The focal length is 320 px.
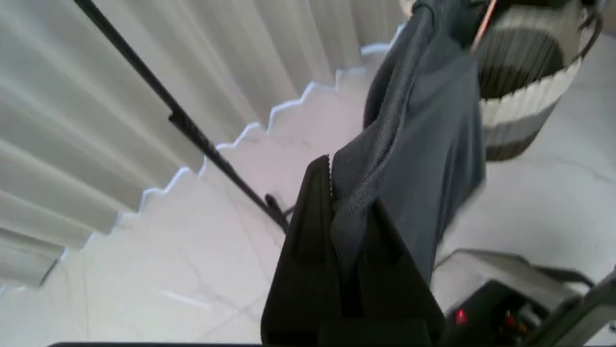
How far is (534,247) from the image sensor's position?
995 mm

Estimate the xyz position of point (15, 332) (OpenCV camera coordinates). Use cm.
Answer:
(-132.5, 71.2, 141.1)

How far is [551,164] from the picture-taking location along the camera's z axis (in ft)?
3.623

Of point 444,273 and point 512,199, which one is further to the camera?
point 512,199

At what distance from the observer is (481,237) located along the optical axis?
1058mm

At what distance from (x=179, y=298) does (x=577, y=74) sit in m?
1.854

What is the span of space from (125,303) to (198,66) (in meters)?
1.054

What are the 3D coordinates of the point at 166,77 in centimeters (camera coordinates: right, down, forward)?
(-55.9, -39.3, 123.9)

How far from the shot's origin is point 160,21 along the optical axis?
108.6 centimetres

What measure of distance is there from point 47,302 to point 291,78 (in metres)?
1.561

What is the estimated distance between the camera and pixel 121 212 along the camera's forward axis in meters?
1.561

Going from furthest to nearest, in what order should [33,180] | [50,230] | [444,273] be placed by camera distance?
1. [50,230]
2. [33,180]
3. [444,273]

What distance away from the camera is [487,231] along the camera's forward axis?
1061 millimetres

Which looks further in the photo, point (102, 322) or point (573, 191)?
point (102, 322)

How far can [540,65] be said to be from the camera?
1.071 metres

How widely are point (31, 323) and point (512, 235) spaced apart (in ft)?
6.688

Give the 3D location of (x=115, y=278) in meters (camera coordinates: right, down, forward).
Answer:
(-0.871, 0.466, 1.410)

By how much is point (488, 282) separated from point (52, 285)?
184.1 centimetres

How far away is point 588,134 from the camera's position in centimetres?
111.7

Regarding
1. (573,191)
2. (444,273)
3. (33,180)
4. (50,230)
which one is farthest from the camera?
(50,230)

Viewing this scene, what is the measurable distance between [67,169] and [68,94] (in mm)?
326

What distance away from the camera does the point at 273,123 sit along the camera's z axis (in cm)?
161.7

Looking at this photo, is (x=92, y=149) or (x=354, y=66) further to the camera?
(x=354, y=66)
